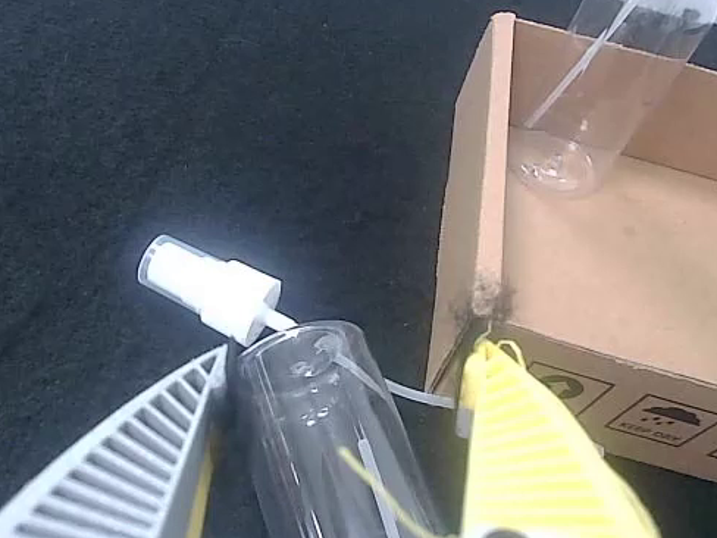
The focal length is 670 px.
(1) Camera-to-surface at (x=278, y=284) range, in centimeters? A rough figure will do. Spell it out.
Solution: Twenty-one centimetres
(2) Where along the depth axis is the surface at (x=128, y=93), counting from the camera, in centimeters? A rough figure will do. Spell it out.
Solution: Twenty-eight centimetres
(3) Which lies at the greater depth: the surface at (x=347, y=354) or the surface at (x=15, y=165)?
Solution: The surface at (x=15, y=165)
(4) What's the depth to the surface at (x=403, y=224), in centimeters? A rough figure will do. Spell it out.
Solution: Twenty-seven centimetres
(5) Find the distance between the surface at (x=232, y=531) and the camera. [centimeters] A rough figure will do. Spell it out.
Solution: Nineteen centimetres
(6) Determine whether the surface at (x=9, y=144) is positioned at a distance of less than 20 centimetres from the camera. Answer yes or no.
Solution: No
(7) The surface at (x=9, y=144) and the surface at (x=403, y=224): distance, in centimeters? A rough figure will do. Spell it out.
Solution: Sixteen centimetres
